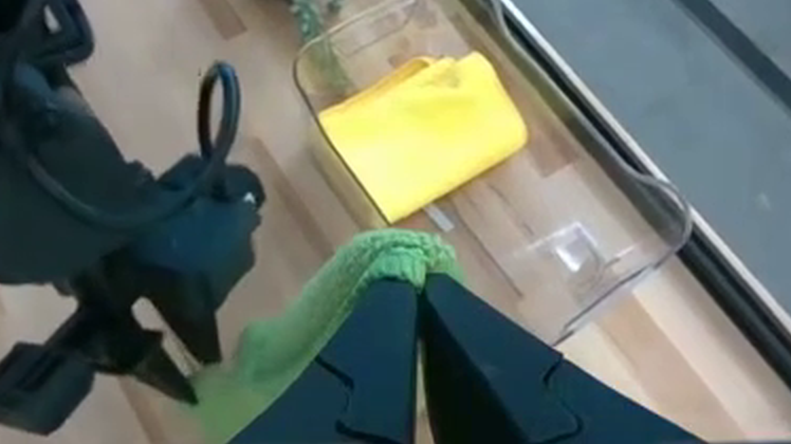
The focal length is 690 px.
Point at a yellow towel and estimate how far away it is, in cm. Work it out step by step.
Location: (428, 125)
Opposite edges: (392, 72), (459, 185)
Apparent size = √((459 − 392)² + (185 − 72)²) = 131 px
Physical size ≈ 10.5 cm
Distance from the camera = focal length × physical size ÷ apparent size = 690 × 10.5 ÷ 131 = 55.3 cm
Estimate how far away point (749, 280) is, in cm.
52.9
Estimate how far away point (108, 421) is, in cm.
45.3
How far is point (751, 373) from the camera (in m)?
0.510
